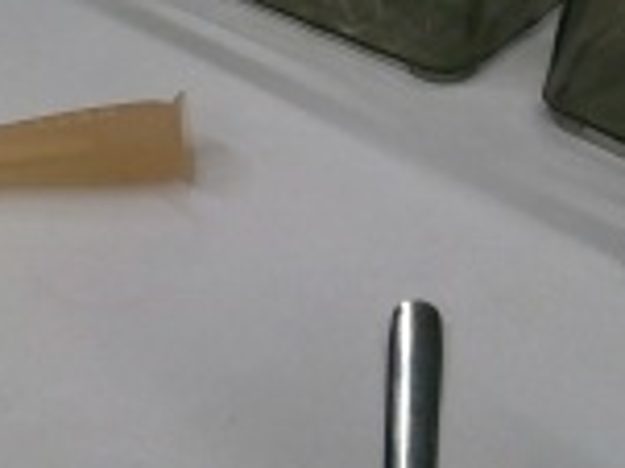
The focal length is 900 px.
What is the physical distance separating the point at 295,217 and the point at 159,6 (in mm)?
108

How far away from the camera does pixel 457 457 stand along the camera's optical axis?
0.16 meters

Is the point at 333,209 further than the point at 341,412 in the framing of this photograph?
Yes

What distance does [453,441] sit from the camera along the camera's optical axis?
6.45 inches

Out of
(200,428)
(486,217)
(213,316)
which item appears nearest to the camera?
(200,428)

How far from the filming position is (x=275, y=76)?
0.823 ft

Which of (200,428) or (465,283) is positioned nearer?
(200,428)

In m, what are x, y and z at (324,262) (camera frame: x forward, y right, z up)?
(0.198, 0.002, -0.007)

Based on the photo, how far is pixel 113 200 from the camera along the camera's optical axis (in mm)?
215

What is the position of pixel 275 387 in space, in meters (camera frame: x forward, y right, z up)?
(0.173, -0.007, -0.030)

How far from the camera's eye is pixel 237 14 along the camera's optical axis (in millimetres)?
276

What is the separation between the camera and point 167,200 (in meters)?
0.21

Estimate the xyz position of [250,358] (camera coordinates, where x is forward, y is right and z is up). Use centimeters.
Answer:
(17.8, -1.3, -2.5)

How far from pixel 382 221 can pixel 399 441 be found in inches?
2.32

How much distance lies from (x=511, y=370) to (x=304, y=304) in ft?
0.14

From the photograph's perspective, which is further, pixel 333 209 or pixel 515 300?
pixel 333 209

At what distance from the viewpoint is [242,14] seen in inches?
10.85

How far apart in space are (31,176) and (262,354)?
79mm

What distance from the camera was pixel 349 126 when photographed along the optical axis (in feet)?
0.77

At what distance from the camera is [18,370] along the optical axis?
176 millimetres

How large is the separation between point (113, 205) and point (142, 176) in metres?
0.01

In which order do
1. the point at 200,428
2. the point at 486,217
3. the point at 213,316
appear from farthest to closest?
the point at 486,217 → the point at 213,316 → the point at 200,428

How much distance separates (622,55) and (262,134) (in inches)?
3.28
